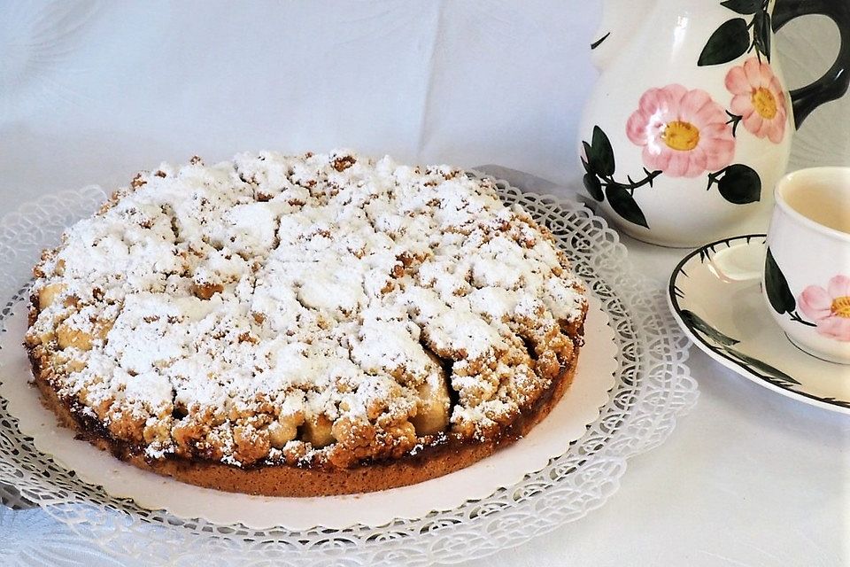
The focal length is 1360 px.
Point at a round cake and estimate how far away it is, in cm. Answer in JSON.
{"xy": [304, 323], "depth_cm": 63.5}
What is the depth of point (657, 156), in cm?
75.4
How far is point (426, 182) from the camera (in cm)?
75.6
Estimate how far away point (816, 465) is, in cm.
65.1
